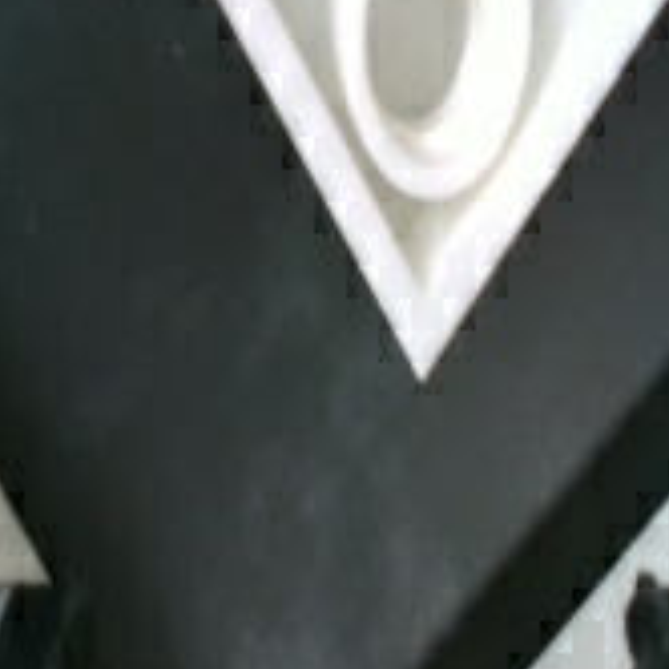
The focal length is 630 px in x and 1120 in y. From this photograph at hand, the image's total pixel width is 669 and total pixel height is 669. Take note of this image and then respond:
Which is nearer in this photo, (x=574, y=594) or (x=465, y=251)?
(x=465, y=251)

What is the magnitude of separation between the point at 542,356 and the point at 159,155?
0.295 feet

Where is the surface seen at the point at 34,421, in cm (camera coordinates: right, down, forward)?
(-6.5, 1.1, 13.8)

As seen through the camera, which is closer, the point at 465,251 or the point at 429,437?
the point at 465,251

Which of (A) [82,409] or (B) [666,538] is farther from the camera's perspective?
(B) [666,538]

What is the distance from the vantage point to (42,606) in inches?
2.98

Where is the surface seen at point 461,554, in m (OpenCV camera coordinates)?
(0.030, 0.030, 0.155)

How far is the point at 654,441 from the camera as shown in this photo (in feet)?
0.510

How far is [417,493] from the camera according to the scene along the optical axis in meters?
0.151

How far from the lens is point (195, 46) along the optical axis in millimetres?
130

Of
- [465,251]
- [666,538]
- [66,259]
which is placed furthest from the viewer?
[666,538]

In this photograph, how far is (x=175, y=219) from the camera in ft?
0.443

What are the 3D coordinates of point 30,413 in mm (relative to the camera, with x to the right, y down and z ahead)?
(-66, 10, 138)

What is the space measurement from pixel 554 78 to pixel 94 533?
0.110 m

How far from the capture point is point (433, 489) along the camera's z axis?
152 millimetres

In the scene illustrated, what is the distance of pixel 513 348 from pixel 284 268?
54 mm

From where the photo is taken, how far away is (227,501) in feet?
0.479

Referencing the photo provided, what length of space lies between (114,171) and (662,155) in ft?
0.396

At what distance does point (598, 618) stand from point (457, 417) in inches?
1.86

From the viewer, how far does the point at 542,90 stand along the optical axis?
0.381ft

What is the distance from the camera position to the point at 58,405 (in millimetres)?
138

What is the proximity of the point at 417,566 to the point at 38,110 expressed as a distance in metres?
0.102

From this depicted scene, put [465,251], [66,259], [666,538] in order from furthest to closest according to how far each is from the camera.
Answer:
1. [666,538]
2. [66,259]
3. [465,251]
